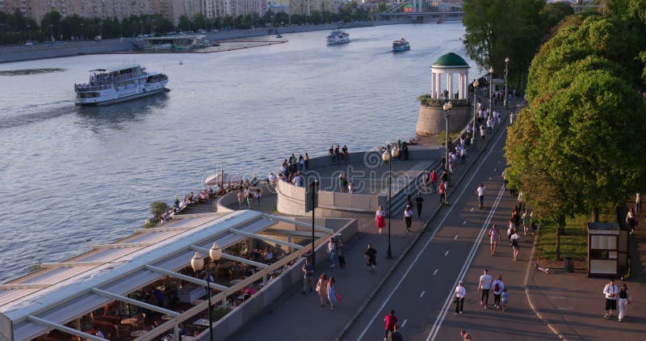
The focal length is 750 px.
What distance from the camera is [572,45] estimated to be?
39.2m

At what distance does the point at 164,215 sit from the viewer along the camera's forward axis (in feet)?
125

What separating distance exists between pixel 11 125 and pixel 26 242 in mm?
36983

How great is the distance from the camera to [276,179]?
1526 inches

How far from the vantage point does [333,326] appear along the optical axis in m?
18.7

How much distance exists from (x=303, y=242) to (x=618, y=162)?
1058 cm

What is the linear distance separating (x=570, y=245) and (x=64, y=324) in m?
15.8

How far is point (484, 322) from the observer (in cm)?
1878

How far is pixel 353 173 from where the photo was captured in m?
35.6

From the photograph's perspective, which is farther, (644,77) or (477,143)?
(477,143)

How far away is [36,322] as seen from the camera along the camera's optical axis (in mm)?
16500

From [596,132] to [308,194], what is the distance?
905 centimetres

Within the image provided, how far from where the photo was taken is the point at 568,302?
65.1 feet

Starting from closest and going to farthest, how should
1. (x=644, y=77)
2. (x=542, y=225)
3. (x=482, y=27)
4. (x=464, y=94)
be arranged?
1. (x=542, y=225)
2. (x=644, y=77)
3. (x=464, y=94)
4. (x=482, y=27)

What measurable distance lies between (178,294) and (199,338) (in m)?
4.20

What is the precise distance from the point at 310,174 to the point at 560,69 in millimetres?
13314

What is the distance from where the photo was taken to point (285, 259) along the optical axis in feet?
73.4

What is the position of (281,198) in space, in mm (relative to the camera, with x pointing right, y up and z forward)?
(-1791, -1200, 32281)

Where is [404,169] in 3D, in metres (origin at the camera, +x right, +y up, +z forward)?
(3.94, 0.06, 36.34)

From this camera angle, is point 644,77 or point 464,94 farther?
point 464,94

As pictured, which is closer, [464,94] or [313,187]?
[313,187]

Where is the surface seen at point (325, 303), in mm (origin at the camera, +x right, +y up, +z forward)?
(76, -3578, 20188)

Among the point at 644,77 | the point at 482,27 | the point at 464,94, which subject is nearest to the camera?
the point at 644,77
